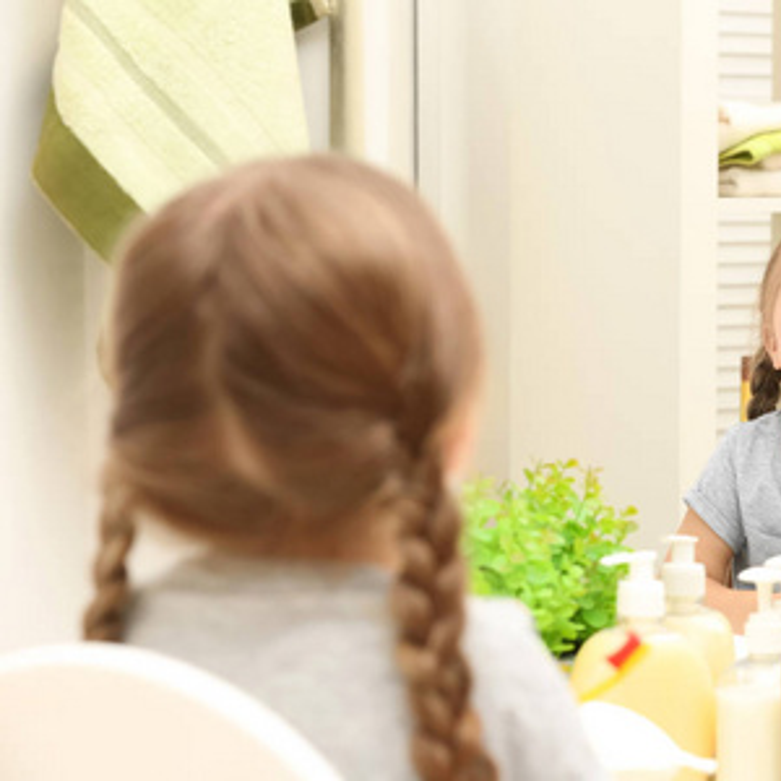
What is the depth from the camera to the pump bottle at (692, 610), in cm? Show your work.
Opposite edges: (664, 540), (720, 679)
Real size across the line of sight: about 11.8 cm
Size in pixels = sqrt((720 - 664)^2 + (679 - 540)^2) = 150 px
Focal length: about 2920 px
Distance = focal length * real size / size in pixels = 2920 * 11.8 / 150 = 229.7 cm
